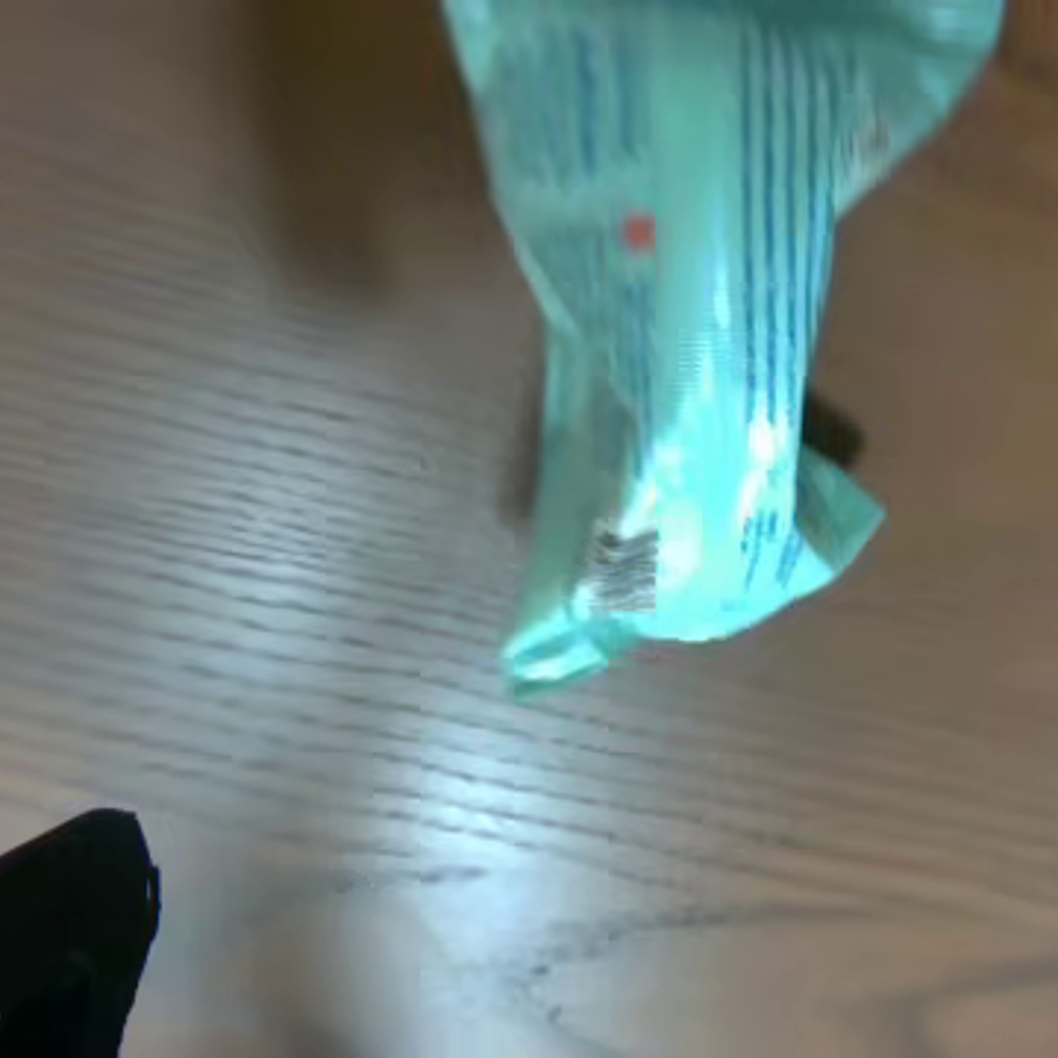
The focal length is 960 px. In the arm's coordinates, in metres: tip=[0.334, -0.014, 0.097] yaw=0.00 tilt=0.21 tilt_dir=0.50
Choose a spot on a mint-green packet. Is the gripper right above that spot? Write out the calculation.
Mint-green packet: at (697, 121)
Going straight down, the gripper lands at: (522, 551)
Offset right in the picture ≈ 0.024 m
Offset up in the picture ≈ 0.072 m
Picture right, in the arm's axes = (cos(yaw), sin(yaw)) = (cos(0.00), sin(0.00)) = (1.000, 0.000)
Picture up, in the arm's axes = (-sin(yaw), cos(yaw)) = (0.000, 1.000)
Move = offset right × picture right + offset up × picture up = 0.024 × (1.000, 0.000) + 0.072 × (0.000, 1.000) = (0.024, 0.072) m
New position = tip + move = (0.334, -0.014) + (0.024, 0.072) = (0.358, 0.058) m
Distance to move = √(0.024² + 0.072²) = 0.076 m
Lined up (within 0.02 m)? 0.076 ≥ 0.02, so no
